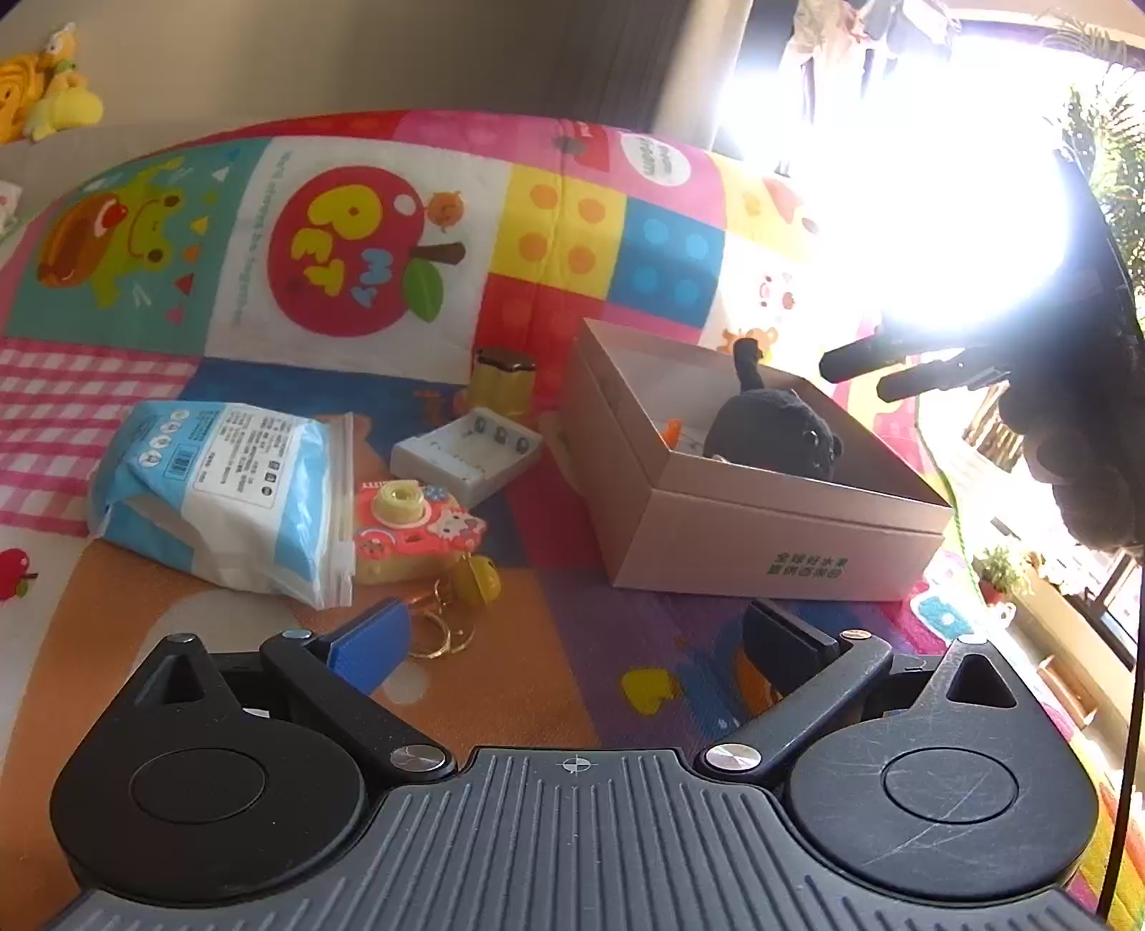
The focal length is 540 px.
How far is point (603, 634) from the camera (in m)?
0.207
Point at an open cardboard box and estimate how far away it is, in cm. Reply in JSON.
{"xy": [773, 545], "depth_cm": 23.3}
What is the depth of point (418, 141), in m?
0.353
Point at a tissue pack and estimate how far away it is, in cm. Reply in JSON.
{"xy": [215, 495], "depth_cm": 15.1}
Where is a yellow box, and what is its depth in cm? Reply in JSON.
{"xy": [502, 380], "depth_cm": 31.9}
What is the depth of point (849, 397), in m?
0.565
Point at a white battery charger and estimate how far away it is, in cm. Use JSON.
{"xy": [466, 459], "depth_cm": 26.9}
